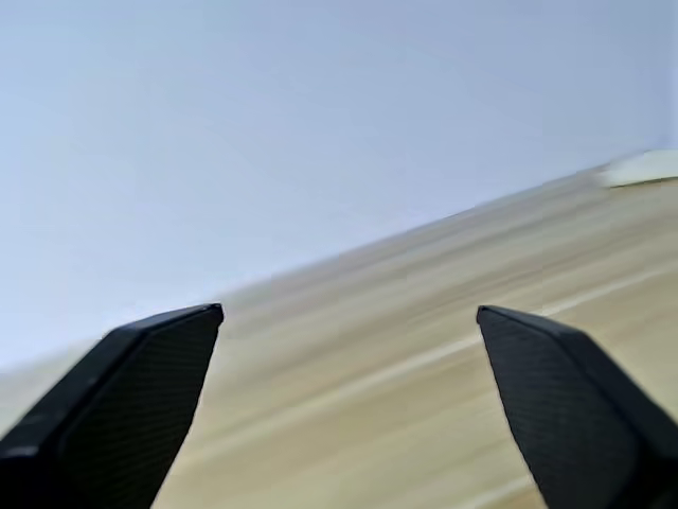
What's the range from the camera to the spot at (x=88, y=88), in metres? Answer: about 0.42 metres
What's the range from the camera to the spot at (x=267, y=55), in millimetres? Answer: about 443 millimetres
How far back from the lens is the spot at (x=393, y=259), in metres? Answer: about 0.51 metres
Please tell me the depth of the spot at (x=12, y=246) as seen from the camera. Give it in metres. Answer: about 0.45 metres
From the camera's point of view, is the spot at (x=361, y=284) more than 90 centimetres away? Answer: no
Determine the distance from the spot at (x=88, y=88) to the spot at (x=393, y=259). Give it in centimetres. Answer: about 48 centimetres
